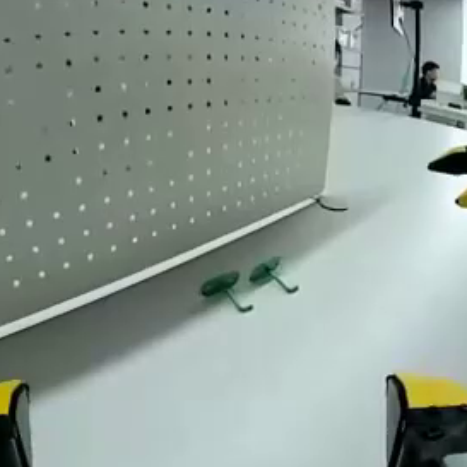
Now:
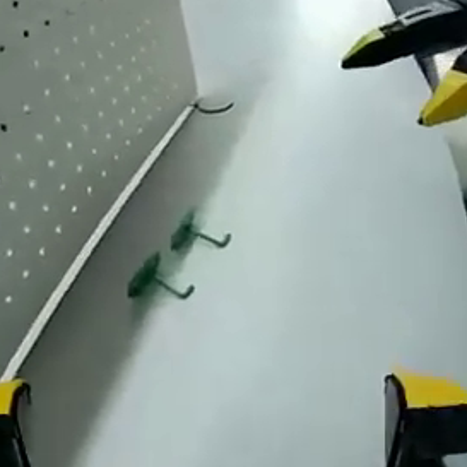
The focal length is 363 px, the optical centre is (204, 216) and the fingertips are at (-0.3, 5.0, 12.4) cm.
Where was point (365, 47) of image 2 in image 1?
[449, 155]
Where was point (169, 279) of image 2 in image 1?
[237, 295]
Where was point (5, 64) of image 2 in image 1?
[188, 94]
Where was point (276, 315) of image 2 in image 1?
[305, 349]
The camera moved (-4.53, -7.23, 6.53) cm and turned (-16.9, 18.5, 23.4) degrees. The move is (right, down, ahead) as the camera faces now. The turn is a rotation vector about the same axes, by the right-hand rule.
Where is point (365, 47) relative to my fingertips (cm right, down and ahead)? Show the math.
In image 1: (449, 155)
Lens distortion: too large to triangulate
Depth ≈ 22.3 cm
Right of the camera ≈ 11.6 cm
Down from the camera ≈ -12.3 cm
From the fingertips = (right, down, depth) − fingertips = (11.6, -12.3, 22.3) − (-0.3, 5.0, 12.4) = (11.9, -17.3, 9.9) cm
Between the fingers? no
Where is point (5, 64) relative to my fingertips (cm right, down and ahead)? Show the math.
In image 1: (188, 94)
Lens distortion: too large to triangulate
Depth ≈ 21.1 cm
Right of the camera ≈ -14.0 cm
Down from the camera ≈ -10.8 cm
From the fingertips = (right, down, depth) − fingertips = (-14.0, -10.8, 21.1) − (-0.3, 5.0, 12.4) = (-13.7, -15.8, 8.7) cm
Between the fingers? no
